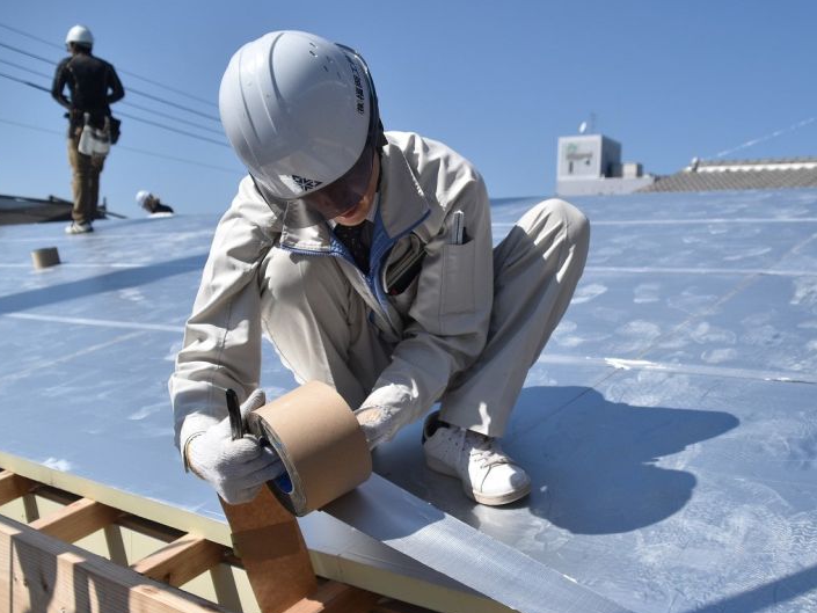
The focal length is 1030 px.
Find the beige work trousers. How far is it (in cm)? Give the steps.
Location: (510, 329)
Edges: (276, 345), (573, 292)
Apparent size = sqrt((573 - 276)^2 + (345 - 292)^2) = 302 px
True size: about 55.4 cm
Distance from the camera = focal length * true size / apparent size = 1030 * 55.4 / 302 = 188.9 cm
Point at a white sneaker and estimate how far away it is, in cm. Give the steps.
Location: (473, 462)
Edges: (423, 429), (523, 496)
Apparent size = sqrt((523 - 423)^2 + (496 - 429)^2) = 120 px
True size: about 21.4 cm
Distance from the camera = focal length * true size / apparent size = 1030 * 21.4 / 120 = 183.7 cm
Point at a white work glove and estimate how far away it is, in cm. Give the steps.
Location: (233, 458)
Edges: (223, 421), (247, 502)
Apparent size = sqrt((247 - 223)^2 + (502 - 421)^2) = 84 px
True size: about 12.6 cm
Distance from the camera = focal length * true size / apparent size = 1030 * 12.6 / 84 = 154.5 cm
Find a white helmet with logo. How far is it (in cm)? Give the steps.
Location: (298, 111)
Edges: (267, 34), (327, 184)
Apparent size = sqrt((327 - 267)^2 + (184 - 34)^2) = 162 px
True size: about 24.8 cm
Distance from the camera = focal length * true size / apparent size = 1030 * 24.8 / 162 = 157.7 cm
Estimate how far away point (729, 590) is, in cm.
151.4
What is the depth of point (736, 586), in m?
1.520
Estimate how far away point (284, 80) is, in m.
1.551
